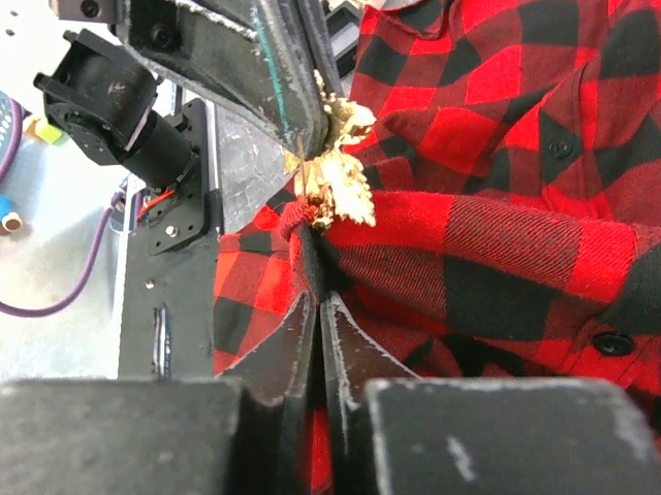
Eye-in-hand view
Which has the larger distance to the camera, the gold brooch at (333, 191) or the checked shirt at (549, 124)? The checked shirt
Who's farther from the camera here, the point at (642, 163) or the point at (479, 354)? The point at (642, 163)
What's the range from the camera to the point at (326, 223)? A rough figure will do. About 6 inches
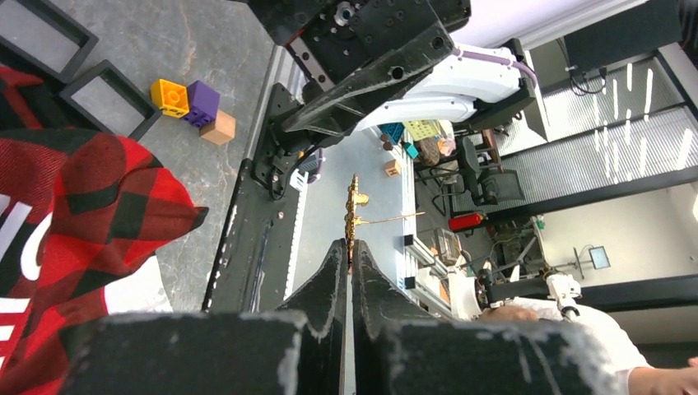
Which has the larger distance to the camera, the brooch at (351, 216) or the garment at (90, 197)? The garment
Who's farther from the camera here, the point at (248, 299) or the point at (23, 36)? The point at (248, 299)
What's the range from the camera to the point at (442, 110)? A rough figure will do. About 20 inches
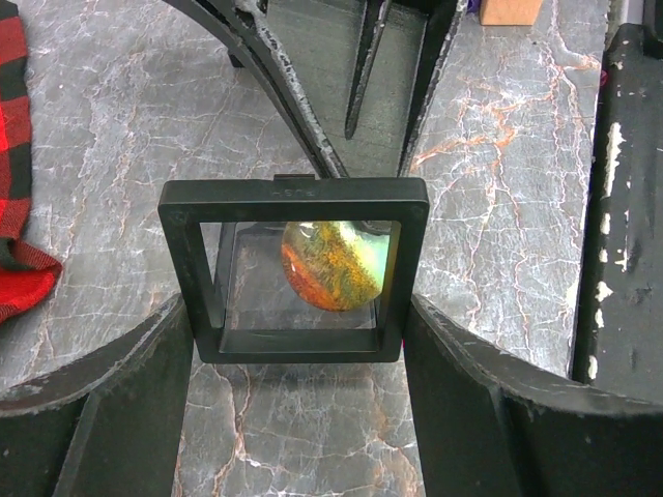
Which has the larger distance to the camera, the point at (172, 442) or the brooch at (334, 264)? The brooch at (334, 264)
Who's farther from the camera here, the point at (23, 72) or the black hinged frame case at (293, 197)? The point at (23, 72)
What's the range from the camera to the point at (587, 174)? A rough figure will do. About 9 inches
